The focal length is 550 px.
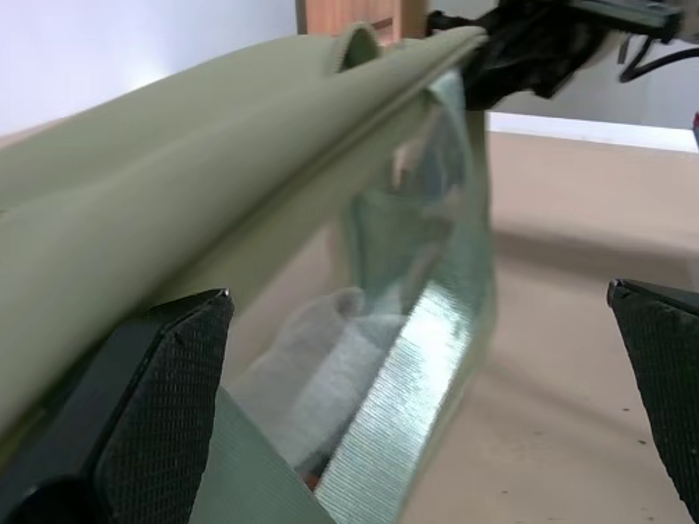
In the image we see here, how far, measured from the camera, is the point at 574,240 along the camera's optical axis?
0.399m

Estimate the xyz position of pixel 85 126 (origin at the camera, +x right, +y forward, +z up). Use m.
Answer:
(-0.072, 0.153, 0.037)

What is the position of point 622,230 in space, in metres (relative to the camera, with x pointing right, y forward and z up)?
(0.209, 0.411, 0.024)

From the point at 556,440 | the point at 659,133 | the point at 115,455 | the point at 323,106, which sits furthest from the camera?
the point at 659,133

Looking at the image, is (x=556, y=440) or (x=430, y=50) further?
(x=556, y=440)

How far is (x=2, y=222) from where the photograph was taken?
107 mm

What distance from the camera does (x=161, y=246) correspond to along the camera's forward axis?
9.6 cm

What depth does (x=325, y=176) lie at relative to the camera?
131 mm

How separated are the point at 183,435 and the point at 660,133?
700mm

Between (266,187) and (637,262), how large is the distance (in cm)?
33.6

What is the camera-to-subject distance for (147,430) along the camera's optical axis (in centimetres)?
6.6

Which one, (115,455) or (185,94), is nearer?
(115,455)

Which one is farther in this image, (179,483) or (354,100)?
(354,100)

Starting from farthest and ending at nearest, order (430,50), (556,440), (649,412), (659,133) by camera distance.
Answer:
(659,133) > (556,440) > (430,50) > (649,412)

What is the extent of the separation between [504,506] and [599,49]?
0.208 meters

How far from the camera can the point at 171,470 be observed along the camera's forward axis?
7.2cm

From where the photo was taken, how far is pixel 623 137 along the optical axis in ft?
2.025

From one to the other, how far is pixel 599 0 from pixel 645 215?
254 mm

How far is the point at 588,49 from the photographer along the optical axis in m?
0.252

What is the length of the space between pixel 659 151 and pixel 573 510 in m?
0.495

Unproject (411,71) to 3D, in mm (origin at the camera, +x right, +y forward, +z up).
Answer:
(18, 160, 55)

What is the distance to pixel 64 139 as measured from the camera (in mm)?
151

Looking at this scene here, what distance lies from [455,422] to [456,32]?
0.540 ft
